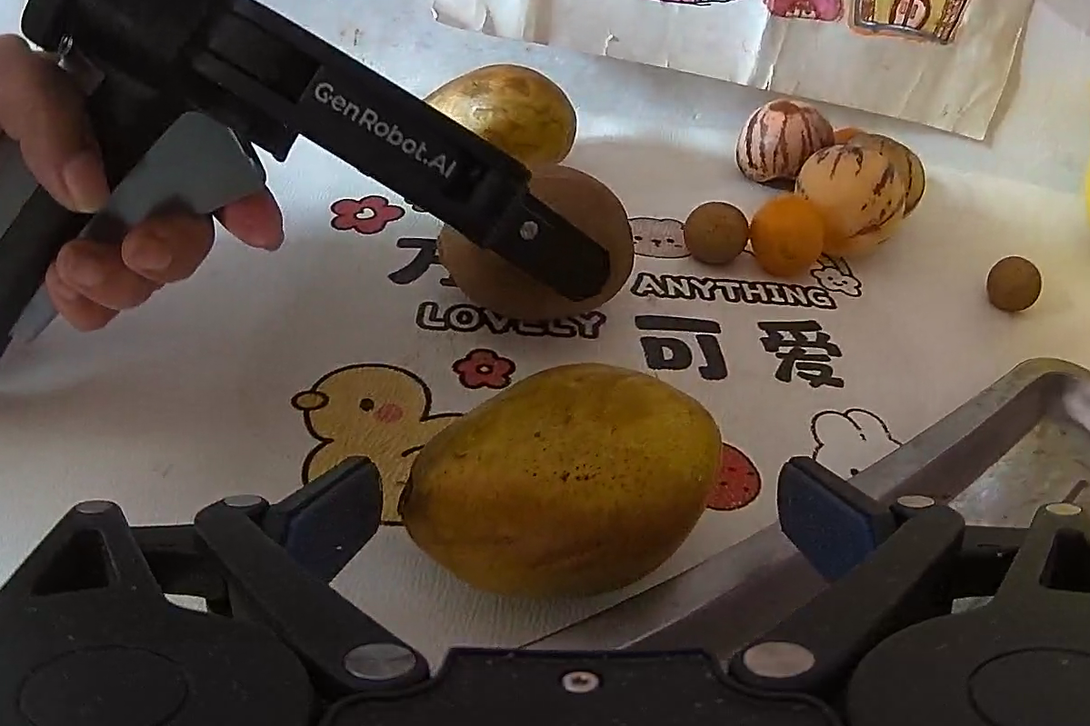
1. Looking at the picture, what's the actual width of the oval yellow-green fruit at pixel <570, 485>?
7.1 cm
2. Of the metal tray at pixel <1050, 432> and the oval yellow-green fruit at pixel <570, 485>, which is a longer way from the camera?
the metal tray
